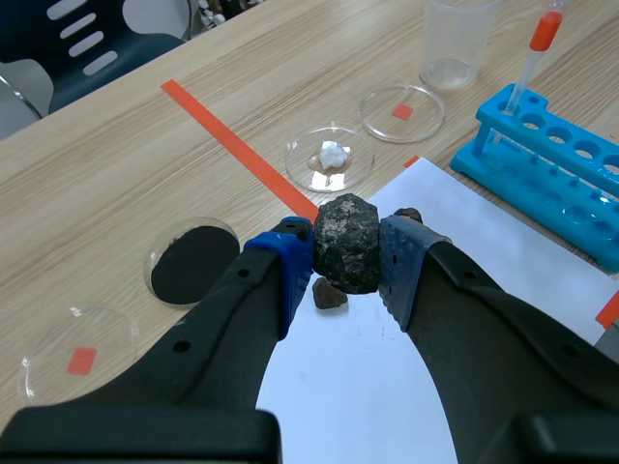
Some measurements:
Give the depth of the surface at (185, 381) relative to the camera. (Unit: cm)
6.6 centimeters.
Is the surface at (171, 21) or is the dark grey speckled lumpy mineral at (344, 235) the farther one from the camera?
The surface at (171, 21).
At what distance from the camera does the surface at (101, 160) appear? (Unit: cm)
43.1 centimeters.
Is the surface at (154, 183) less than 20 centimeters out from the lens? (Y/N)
N.
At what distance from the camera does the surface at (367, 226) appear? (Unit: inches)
5.5 inches.
